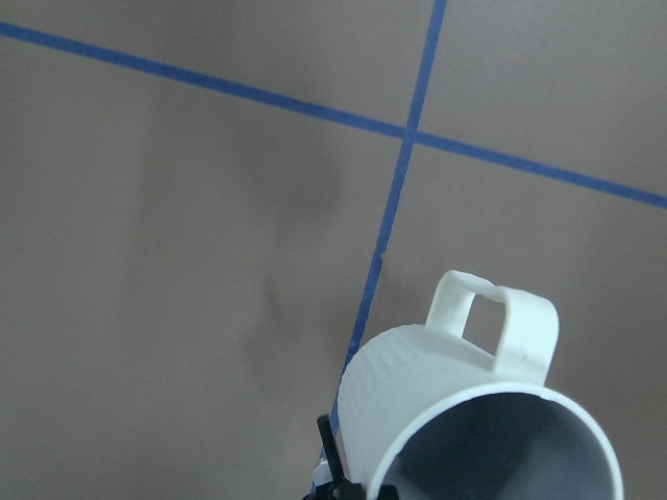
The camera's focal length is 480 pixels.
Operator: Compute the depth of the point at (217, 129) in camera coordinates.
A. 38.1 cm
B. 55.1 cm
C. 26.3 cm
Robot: A
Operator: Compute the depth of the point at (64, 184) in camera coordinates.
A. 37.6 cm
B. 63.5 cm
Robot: A
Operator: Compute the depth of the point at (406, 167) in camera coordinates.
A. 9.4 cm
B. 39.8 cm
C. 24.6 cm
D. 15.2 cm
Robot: B
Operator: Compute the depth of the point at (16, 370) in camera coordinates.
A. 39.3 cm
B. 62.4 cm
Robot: A
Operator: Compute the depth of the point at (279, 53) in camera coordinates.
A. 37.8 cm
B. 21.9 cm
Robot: A
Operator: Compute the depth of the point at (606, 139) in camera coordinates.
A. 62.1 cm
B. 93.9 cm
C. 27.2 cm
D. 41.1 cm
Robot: D
